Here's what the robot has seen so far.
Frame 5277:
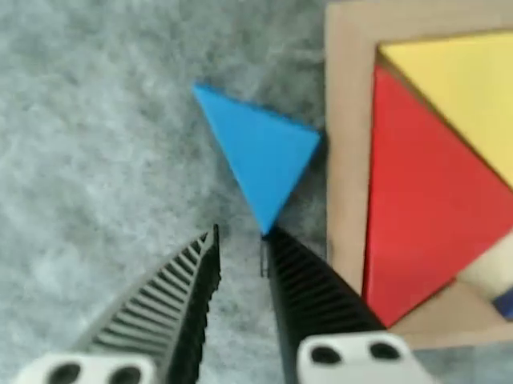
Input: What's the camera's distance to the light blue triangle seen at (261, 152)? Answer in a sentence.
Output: From the viewpoint of this photo, the light blue triangle seen at (261, 152) is 99 millimeters away.
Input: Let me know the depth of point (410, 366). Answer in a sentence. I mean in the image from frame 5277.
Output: The range from the camera to point (410, 366) is 69 millimeters.
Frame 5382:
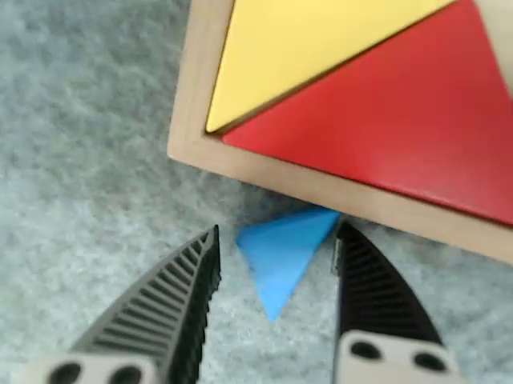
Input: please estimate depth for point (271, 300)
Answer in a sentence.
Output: The distance from the camera to point (271, 300) is 127 millimeters.
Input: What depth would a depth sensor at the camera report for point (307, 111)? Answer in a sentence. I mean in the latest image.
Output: Point (307, 111) is at a depth of 100 millimeters.
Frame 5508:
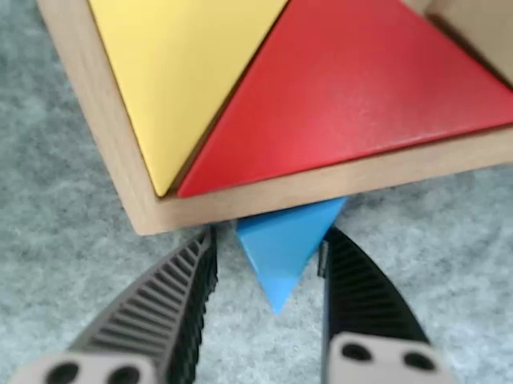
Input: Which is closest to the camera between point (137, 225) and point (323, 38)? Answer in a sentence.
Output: Of the two, point (137, 225) and point (323, 38), the one nearest the camera is point (323, 38).
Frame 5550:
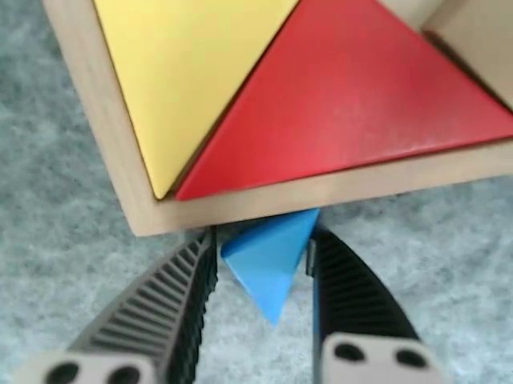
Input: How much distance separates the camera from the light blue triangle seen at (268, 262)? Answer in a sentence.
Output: The range from the camera to the light blue triangle seen at (268, 262) is 117 millimeters.
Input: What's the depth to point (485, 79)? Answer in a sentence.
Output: From the lens, point (485, 79) is about 94 millimeters away.
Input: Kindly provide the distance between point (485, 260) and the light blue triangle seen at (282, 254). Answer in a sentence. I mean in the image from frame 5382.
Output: The straight-line distance between point (485, 260) and the light blue triangle seen at (282, 254) is 66 millimeters.
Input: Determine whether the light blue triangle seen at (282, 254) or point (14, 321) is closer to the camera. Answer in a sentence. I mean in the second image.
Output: When the light blue triangle seen at (282, 254) and point (14, 321) are compared by distance to the camera, the closer is the light blue triangle seen at (282, 254).
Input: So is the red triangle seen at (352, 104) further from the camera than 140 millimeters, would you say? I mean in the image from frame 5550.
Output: no
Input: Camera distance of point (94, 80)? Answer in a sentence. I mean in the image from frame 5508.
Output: The camera sees point (94, 80) at a depth of 90 millimeters.
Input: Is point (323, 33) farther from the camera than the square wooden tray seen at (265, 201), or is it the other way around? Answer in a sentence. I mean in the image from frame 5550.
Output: Of point (323, 33) and the square wooden tray seen at (265, 201), the camera is farther from the square wooden tray seen at (265, 201).
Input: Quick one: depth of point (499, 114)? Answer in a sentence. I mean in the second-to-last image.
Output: Along the camera's viewing axis, point (499, 114) is 97 millimeters out.
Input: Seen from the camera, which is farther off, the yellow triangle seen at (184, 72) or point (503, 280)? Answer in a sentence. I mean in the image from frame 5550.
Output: Of the yellow triangle seen at (184, 72) and point (503, 280), the more distant from the viewpoint is point (503, 280).
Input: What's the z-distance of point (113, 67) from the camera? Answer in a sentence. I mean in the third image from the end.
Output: In camera coordinates, point (113, 67) has a depth of 115 millimeters.
